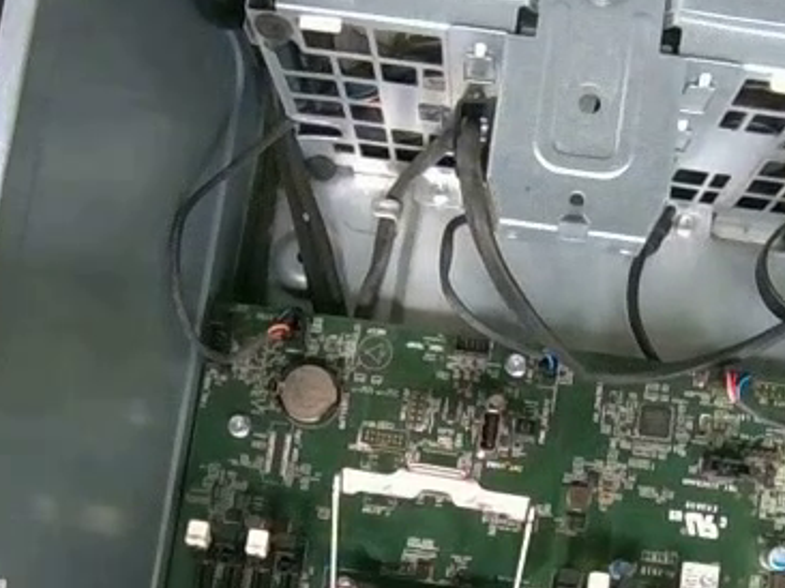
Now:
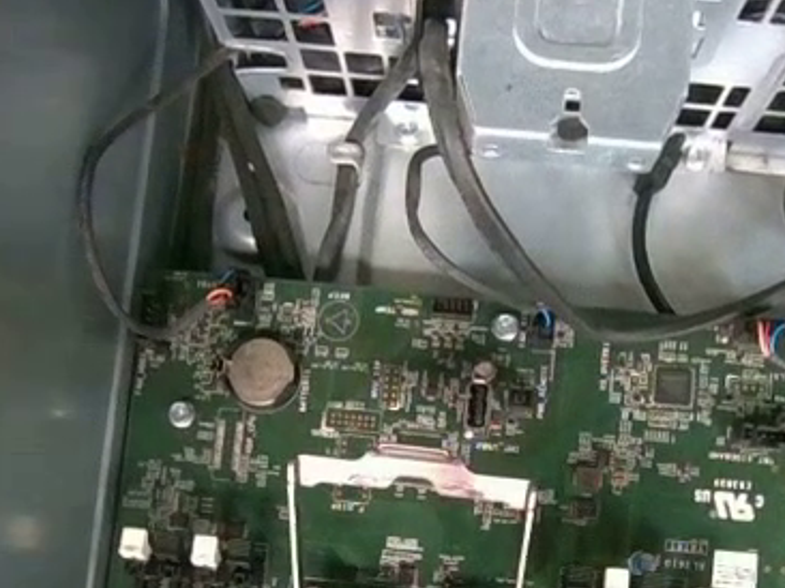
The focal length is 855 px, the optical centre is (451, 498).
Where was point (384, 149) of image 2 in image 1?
[420, 205]
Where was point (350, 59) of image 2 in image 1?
[396, 133]
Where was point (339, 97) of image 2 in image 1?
[384, 160]
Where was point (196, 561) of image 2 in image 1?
[249, 550]
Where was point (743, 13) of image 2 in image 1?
[723, 122]
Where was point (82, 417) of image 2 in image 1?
[159, 425]
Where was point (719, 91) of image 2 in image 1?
[705, 176]
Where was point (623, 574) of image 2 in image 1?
[604, 577]
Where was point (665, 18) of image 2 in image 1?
[654, 139]
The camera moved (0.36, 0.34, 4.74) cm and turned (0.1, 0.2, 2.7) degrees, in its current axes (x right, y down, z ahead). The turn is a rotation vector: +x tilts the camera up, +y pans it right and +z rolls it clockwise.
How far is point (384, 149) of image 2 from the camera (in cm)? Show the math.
In image 1: (420, 205)
Lens distortion: small
Without the rotation = (420, 205) rotated by (-0.1, -0.2, -2.7) degrees = (403, 208)
Shift in y = 208 − 149 = 59 px
Pixels from centre = 208 − 498 = -290 px
Depth = (focal length × move down − pixels from centre × move ahead) ÷ shift = (855 × 0.34 − (-290) × 4.74) ÷ 59 = (290.7 − (-1374.6)) ÷ 59 = 1665.3 ÷ 59 = 28.2 cm
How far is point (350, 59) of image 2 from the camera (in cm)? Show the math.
In image 1: (396, 133)
Lens distortion: small
Without the rotation = (396, 133) rotated by (-0.1, -0.2, -2.7) degrees = (376, 138)
Shift in y = 138 − 59 = 79 px
Pixels from centre = 138 − 498 = -360 px
Depth = (focal length × move down − pixels from centre × move ahead) ÷ shift = (855 × 0.34 − (-360) × 4.74) ÷ 79 = (290.7 − (-1706.4)) ÷ 79 = 1997.1 ÷ 79 = 25.3 cm
